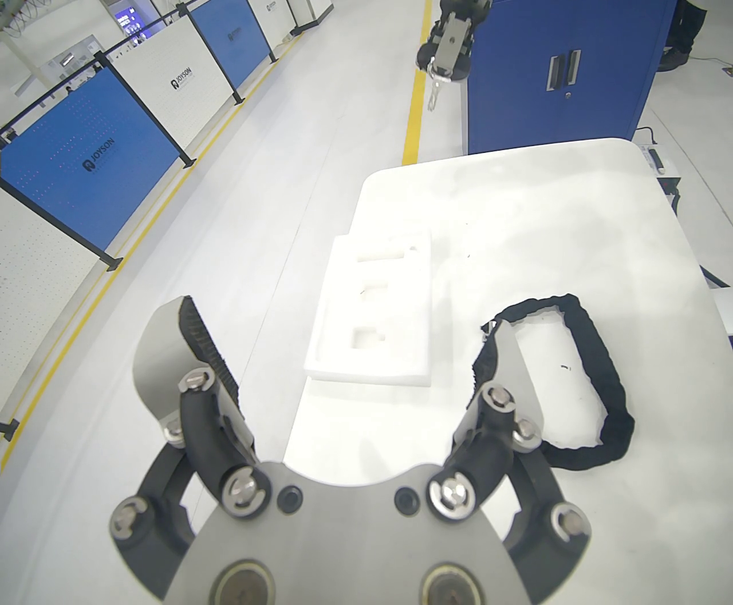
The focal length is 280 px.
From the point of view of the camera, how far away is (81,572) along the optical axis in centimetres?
98.7

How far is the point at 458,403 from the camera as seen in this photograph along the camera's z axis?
380mm

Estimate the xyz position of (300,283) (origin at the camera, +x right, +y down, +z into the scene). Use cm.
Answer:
(-27.0, -12.8, 146.7)

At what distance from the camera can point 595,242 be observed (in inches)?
17.21

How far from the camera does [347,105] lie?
8.131ft

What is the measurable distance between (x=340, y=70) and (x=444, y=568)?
13.493ft

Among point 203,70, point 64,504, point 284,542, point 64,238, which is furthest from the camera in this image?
point 203,70

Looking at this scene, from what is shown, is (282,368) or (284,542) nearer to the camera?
(284,542)

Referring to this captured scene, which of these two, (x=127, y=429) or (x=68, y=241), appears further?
(x=68, y=241)

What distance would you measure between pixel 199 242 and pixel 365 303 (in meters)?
2.017

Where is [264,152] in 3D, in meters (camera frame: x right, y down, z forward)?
(-0.805, -1.446, 2.522)

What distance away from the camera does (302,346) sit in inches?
49.27

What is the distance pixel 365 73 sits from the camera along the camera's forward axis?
8.994 feet

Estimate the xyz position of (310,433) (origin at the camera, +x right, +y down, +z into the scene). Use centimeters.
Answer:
(-6.4, 19.8, 42.6)

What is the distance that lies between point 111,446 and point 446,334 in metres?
1.729

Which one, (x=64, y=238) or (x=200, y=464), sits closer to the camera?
(x=200, y=464)

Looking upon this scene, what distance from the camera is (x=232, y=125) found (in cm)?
327.4

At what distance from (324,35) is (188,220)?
4304 millimetres

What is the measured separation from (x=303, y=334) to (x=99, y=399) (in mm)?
1330

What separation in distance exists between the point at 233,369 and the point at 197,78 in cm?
372.2

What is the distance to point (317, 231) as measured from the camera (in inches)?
64.91

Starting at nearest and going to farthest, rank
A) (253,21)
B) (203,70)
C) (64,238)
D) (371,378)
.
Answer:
(371,378) → (64,238) → (203,70) → (253,21)

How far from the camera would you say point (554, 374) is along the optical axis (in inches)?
14.13
